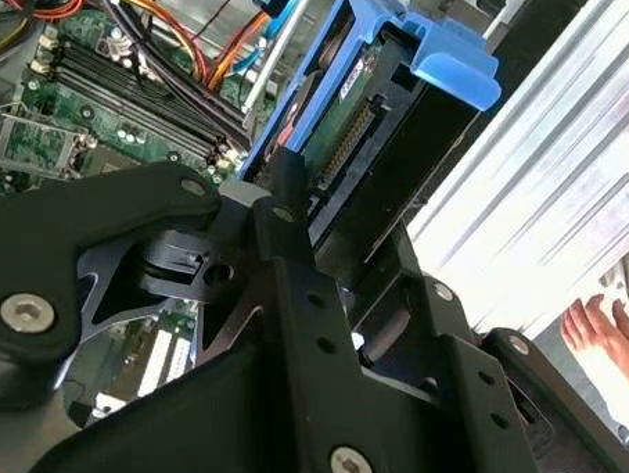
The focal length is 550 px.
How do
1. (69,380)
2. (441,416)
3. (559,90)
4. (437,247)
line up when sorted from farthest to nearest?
(437,247) → (559,90) → (69,380) → (441,416)

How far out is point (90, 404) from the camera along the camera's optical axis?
1.333 ft

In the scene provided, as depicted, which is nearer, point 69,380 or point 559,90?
point 69,380

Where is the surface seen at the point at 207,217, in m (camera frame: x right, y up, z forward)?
(-0.021, 0.004, 0.107)

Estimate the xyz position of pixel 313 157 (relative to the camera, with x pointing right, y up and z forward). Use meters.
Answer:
(0.000, 0.020, 0.142)

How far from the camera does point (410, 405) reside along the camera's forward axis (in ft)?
0.290

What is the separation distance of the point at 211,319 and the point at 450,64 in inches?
2.85

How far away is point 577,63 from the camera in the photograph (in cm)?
42.5

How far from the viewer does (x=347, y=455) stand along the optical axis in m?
0.066

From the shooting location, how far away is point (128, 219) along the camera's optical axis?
0.298ft

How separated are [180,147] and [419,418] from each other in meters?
0.384

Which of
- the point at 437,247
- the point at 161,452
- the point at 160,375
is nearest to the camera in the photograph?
the point at 161,452

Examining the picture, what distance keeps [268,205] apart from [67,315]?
0.053 m

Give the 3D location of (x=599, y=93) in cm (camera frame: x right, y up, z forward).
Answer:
(22.2, 11.1, 43.8)

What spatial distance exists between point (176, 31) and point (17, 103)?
17.6 cm

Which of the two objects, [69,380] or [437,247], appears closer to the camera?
[69,380]

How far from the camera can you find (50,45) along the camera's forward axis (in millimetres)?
375

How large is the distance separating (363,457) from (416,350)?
4.7 cm

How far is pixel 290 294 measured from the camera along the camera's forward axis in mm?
87

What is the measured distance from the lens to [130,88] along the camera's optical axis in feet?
1.329

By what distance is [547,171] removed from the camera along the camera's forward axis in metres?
0.472

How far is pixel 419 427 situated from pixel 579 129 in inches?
17.10

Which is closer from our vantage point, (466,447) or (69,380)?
(466,447)
